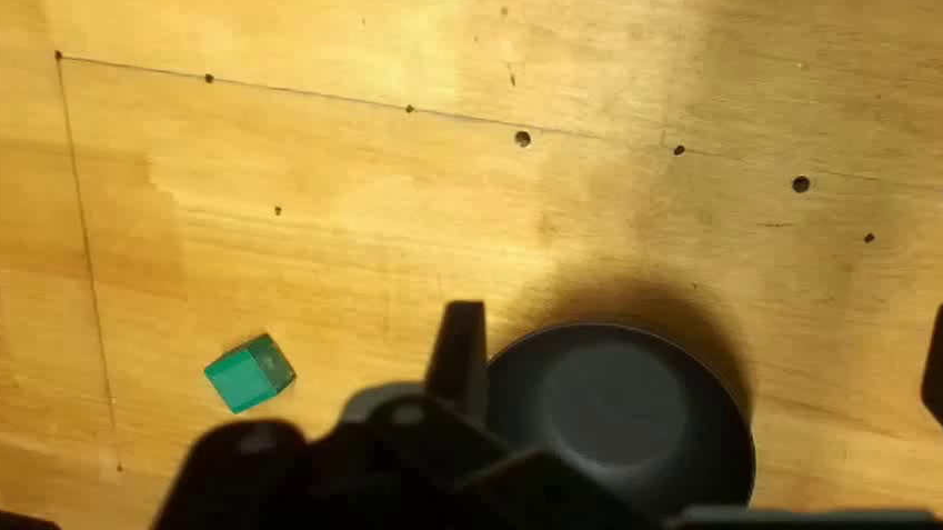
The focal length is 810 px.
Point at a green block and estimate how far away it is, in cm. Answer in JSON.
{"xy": [252, 371], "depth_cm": 56.5}
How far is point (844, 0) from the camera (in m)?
0.440
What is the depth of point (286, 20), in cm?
51.0
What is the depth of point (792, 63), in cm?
45.6
